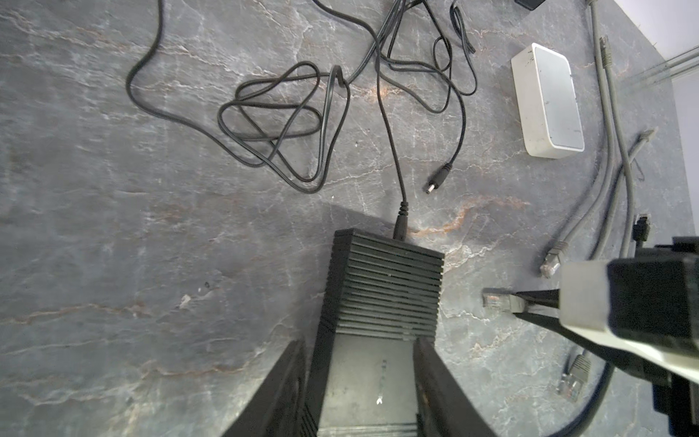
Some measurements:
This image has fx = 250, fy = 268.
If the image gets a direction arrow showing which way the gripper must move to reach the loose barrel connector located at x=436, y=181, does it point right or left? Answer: right
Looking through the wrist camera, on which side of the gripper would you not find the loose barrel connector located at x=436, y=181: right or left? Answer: left
